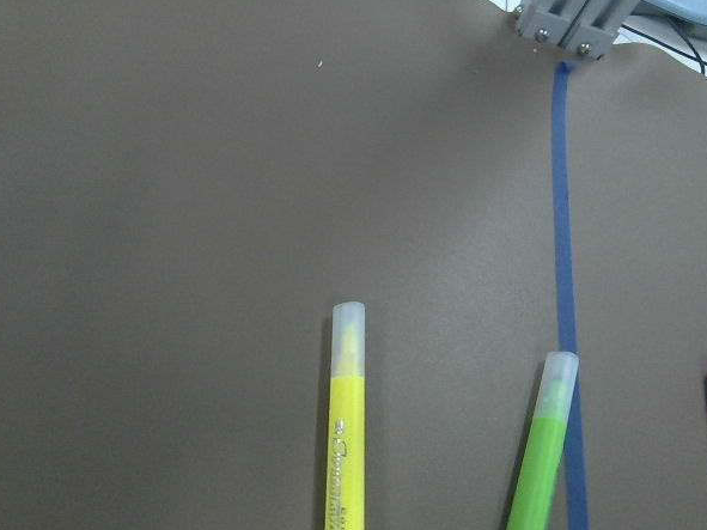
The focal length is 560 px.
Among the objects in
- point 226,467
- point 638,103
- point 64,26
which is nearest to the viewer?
point 226,467

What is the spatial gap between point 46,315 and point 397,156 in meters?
0.20

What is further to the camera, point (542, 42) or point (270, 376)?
point (542, 42)

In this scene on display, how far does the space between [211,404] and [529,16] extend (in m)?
0.33

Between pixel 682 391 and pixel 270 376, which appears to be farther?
pixel 682 391

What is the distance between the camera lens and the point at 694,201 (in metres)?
0.36

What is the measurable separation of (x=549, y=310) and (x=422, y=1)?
0.24 meters

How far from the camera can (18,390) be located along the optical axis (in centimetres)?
21.9

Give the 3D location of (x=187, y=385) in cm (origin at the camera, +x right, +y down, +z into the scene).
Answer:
(-7.0, 5.1, 23.5)

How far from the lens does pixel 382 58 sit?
0.36 m

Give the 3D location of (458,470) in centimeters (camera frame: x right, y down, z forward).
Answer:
(4.6, 9.0, 24.4)

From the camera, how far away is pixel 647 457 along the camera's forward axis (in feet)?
0.88

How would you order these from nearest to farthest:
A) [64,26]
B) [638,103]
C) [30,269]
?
[30,269] < [64,26] < [638,103]

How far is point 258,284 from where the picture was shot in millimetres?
265

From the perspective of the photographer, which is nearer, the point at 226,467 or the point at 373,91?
the point at 226,467

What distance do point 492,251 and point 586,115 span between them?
0.481 ft

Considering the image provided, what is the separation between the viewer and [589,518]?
0.809 feet

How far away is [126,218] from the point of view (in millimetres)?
266

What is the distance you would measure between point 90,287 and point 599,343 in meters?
0.25

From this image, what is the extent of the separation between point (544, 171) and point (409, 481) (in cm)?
20.9

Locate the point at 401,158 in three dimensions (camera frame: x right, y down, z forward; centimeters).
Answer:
(2.8, -6.2, 32.5)

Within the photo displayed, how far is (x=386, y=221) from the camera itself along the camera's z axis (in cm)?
30.0

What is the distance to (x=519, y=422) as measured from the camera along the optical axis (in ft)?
0.86
